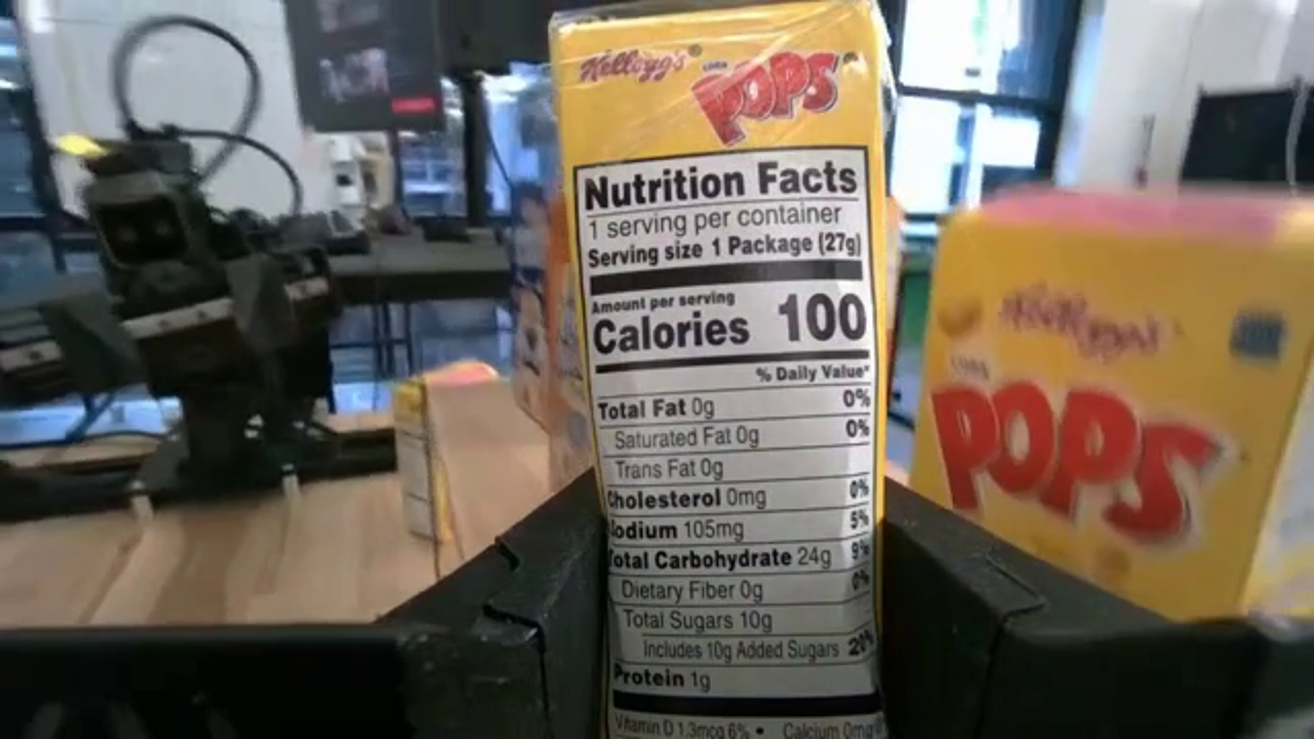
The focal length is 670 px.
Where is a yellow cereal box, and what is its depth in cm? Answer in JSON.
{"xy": [719, 93], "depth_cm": 7.9}
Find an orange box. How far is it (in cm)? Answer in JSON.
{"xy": [1115, 430], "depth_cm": 12.5}
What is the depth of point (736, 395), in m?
0.080
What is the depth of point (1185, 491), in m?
0.115
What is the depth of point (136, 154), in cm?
42.2
